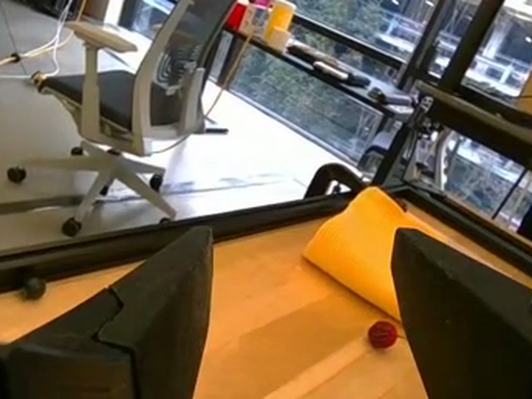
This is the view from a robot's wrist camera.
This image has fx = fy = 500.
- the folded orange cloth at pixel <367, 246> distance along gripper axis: 34.0 centimeters
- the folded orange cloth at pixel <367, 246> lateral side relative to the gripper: Right
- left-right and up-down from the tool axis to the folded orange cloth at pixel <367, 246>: 9.7 centimeters right; 18.7 centimeters down
